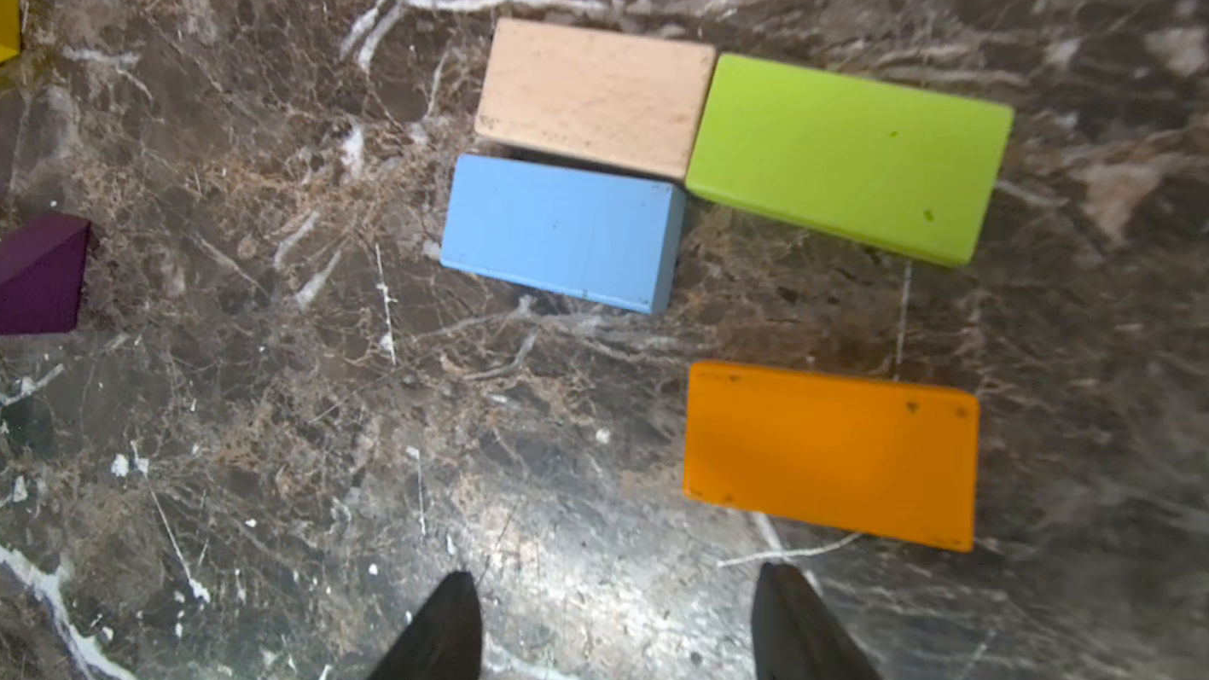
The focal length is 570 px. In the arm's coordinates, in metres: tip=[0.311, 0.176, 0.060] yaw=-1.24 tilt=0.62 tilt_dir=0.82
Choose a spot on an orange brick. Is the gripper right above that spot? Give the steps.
Orange brick: at (834, 456)
Spot straight below the gripper: (689, 503)
Gap right in the picture ≈ 0.034 m
Gap up in the picture ≈ 0.017 m
Picture right, in the arm's axes = (cos(yaw), sin(yaw)) = (cos(-1.24), sin(-1.24)) = (0.325, -0.946)
Picture up, in the arm's axes = (-sin(yaw), cos(yaw)) = (0.946, 0.325)
Move = gap right * picture right + gap up * picture up = 0.034 * (0.325, -0.946) + 0.017 * (0.946, 0.325) = (0.027, -0.027) m
New position = tip + move = (0.311, 0.176) + (0.027, -0.027) = (0.338, 0.149) m
Length of the move = sqrt(0.027^2 + (-0.027)^2) = 0.038 m
Lined up (within 0.02 m)? 0.038 >= 0.02, so no
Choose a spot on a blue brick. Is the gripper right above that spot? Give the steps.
Blue brick: at (560, 234)
Spot straight below the gripper: (689, 503)
Gap right in the picture ≈ -0.027 m
Gap up in the picture ≈ 0.062 m
Picture right, in the arm's axes = (cos(yaw), sin(yaw)) = (cos(-1.24), sin(-1.24)) = (0.325, -0.946)
Picture up, in the arm's axes = (-sin(yaw), cos(yaw)) = (0.946, 0.325)
Move = gap right * picture right + gap up * picture up = -0.027 * (0.325, -0.946) + 0.062 * (0.946, 0.325) = (0.050, 0.046) m
New position = tip + move = (0.311, 0.176) + (0.050, 0.046) = (0.361, 0.222) m
Length of the move = sqrt(0.050^2 + 0.046^2) = 0.068 m
Lined up (within 0.02 m)? 0.068 >= 0.02, so no
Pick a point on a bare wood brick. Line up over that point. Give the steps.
Bare wood brick: at (595, 97)
Spot straight below the gripper: (689, 503)
Gap right in the picture ≈ -0.019 m
Gap up in the picture ≈ 0.093 m
Picture right, in the arm's axes = (cos(yaw), sin(yaw)) = (cos(-1.24), sin(-1.24)) = (0.325, -0.946)
Picture up, in the arm's axes = (-sin(yaw), cos(yaw)) = (0.946, 0.325)
Move = gap right * picture right + gap up * picture up = -0.019 * (0.325, -0.946) + 0.093 * (0.946, 0.325) = (0.082, 0.048) m
New position = tip + move = (0.311, 0.176) + (0.082, 0.048) = (0.393, 0.224) m
Length of the move = sqrt(0.082^2 + 0.048^2) = 0.095 m
Lined up to begin with (within 0.02 m)? 0.095 >= 0.02, so no
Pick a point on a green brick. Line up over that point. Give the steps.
Green brick: at (851, 157)
Spot straight below the gripper: (689, 503)
Gap right in the picture ≈ 0.040 m
Gap up in the picture ≈ 0.075 m
Picture right, in the arm's axes = (cos(yaw), sin(yaw)) = (cos(-1.24), sin(-1.24)) = (0.325, -0.946)
Picture up, in the arm's axes = (-sin(yaw), cos(yaw)) = (0.946, 0.325)
Move = gap right * picture right + gap up * picture up = 0.040 * (0.325, -0.946) + 0.075 * (0.946, 0.325) = (0.084, -0.013) m
New position = tip + move = (0.311, 0.176) + (0.084, -0.013) = (0.395, 0.163) m
Length of the move = sqrt(0.084^2 + (-0.013)^2) = 0.085 m
Lined up to begin with (within 0.02 m)? 0.085 >= 0.02, so no
